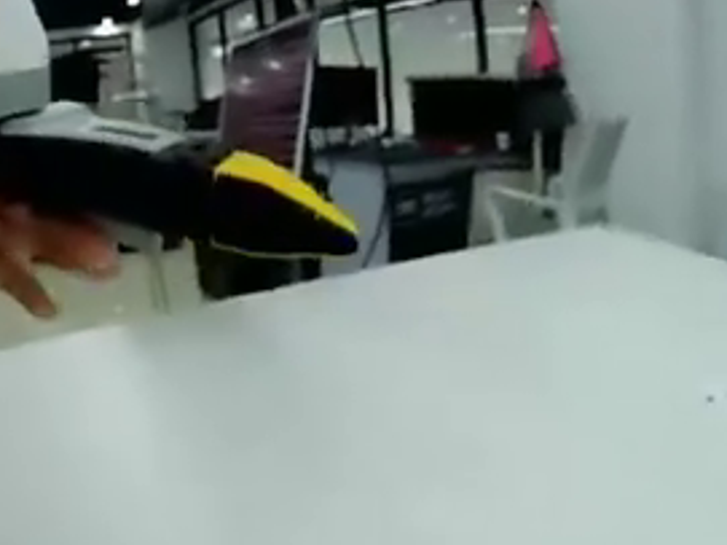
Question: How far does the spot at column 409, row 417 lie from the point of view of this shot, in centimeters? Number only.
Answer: 42.8

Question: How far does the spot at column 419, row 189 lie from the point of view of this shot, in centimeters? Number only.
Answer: 227.6

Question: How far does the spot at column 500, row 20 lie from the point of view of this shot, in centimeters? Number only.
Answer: 333.7

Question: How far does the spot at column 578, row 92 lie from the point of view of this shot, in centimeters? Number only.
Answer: 220.1

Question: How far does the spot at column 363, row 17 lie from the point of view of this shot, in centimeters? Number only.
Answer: 425.0

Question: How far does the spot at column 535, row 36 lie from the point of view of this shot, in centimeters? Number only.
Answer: 228.4

